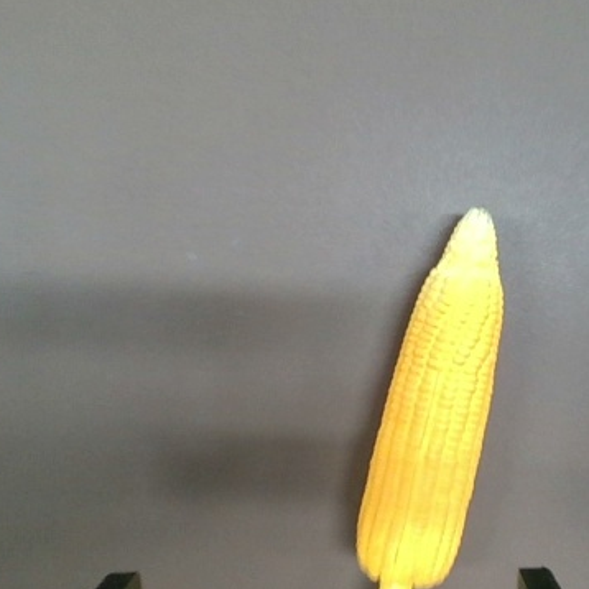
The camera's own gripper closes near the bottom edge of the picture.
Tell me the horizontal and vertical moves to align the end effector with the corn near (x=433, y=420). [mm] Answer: right 37 millimetres, then up 17 millimetres
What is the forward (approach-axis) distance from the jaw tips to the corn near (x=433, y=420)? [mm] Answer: about 107 millimetres
